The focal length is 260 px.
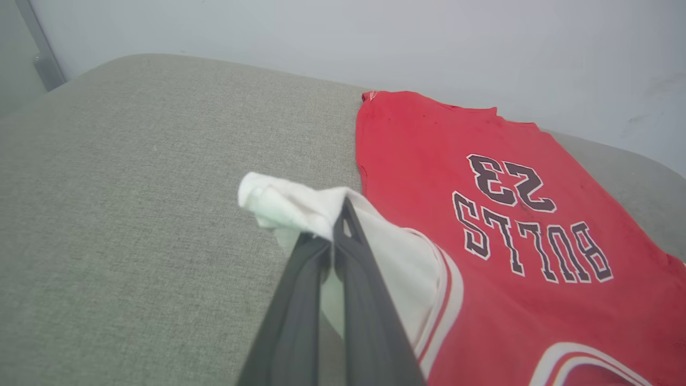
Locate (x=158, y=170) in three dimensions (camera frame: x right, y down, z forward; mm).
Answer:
(-160, -13, 229)

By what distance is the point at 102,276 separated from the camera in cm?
16.6

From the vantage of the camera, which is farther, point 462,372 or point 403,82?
point 403,82

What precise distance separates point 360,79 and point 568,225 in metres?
0.478

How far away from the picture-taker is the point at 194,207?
209mm

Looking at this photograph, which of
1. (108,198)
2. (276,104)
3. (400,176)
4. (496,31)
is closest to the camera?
(108,198)

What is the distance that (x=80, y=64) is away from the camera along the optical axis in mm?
611

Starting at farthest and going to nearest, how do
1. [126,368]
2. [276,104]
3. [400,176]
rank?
[276,104]
[400,176]
[126,368]

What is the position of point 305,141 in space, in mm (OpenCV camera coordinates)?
(-39, -47, 288)

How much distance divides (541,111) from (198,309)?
789 millimetres

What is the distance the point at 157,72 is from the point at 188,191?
10.10 inches

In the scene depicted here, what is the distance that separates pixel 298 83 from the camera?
0.401 m

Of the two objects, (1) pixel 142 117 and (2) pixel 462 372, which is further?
(1) pixel 142 117

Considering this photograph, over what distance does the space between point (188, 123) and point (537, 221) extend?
378 millimetres

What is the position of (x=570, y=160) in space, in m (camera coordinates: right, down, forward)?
(0.333, -0.036, 0.369)

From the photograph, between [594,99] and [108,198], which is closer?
[108,198]

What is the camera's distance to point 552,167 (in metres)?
0.345

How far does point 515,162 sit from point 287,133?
289mm

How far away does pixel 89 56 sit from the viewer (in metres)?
0.596

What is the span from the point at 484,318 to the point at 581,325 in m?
0.089

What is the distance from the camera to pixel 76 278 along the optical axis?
6.40 inches

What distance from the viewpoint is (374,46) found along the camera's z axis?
21.78 inches

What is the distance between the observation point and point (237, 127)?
0.942 ft
